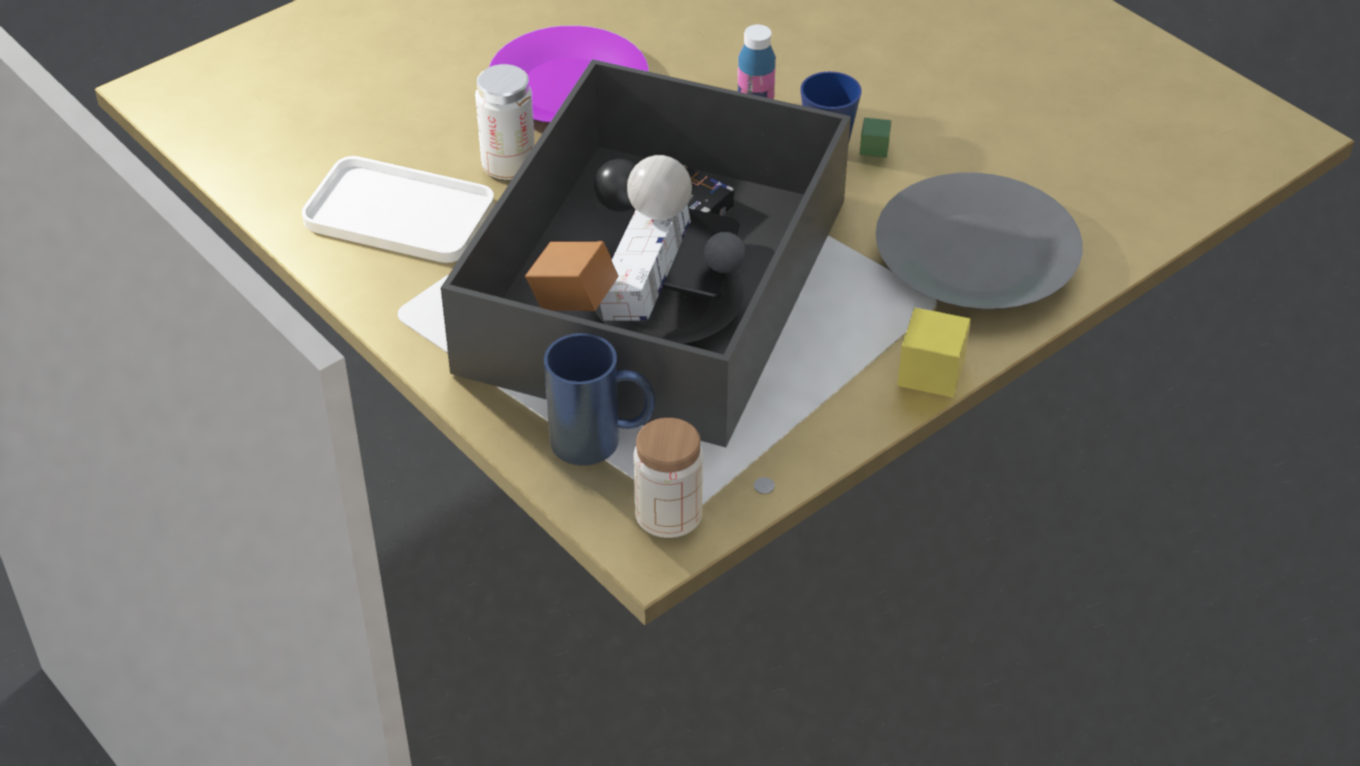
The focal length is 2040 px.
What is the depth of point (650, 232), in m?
2.115
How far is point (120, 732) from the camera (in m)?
2.683
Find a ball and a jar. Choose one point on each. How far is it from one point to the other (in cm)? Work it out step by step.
Ball: at (659, 188), depth ~ 208.8 cm
Jar: at (504, 120), depth ~ 224.4 cm
Offset in the image plane ~ 19.4 cm
Depth offset = 224.4 - 208.8 = 15.6 cm
Straight-line distance = sqrt(offset in the image plane**2 + depth offset**2) = sqrt(19.4**2 + 15.6**2) = 24.9 cm
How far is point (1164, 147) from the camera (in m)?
2.353
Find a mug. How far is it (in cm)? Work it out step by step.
Position in the image: (588, 399)
Edge pixels: (596, 336), (604, 459)
Size in pixels = sqrt((604 - 596)**2 + (459 - 336)**2) = 123 px
Actual size ~ 12.2 cm
Distance from the camera = focal length * actual size / size in pixels = 2040 * 12.2 / 123 = 202.3 cm
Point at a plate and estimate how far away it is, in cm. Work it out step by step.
Position in the image: (979, 240)
Edge pixels: (876, 230), (1081, 250)
Size in pixels = sqrt((1081 - 876)**2 + (250 - 230)**2) = 206 px
Actual size ~ 22.1 cm
Distance from the camera = focal length * actual size / size in pixels = 2040 * 22.1 / 206 = 218.9 cm
